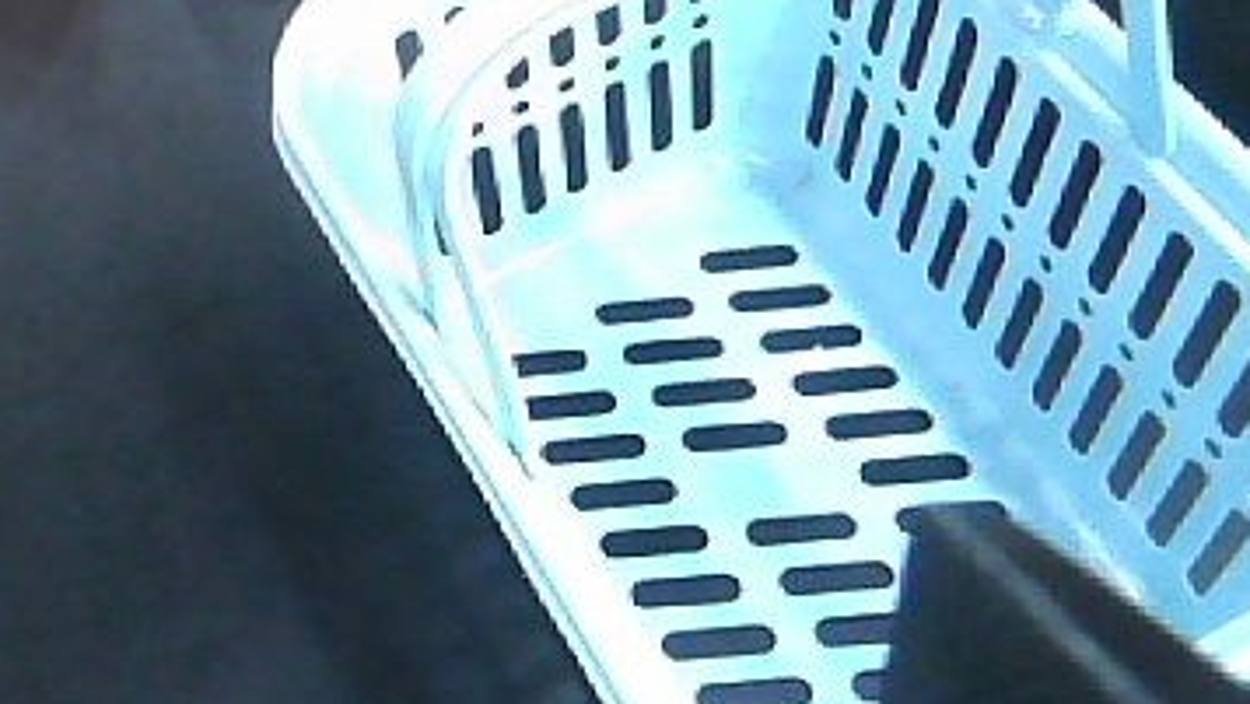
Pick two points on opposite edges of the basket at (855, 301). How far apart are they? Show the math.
Physical size: about 19.7 cm
Endpoints: (497, 513), (1193, 102)
Apparent size = sqrt((1193 - 497)^2 + (513 - 102)^2) = 808 px
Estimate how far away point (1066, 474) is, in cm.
51.7
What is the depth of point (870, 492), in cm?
53.0
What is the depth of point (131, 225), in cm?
62.9
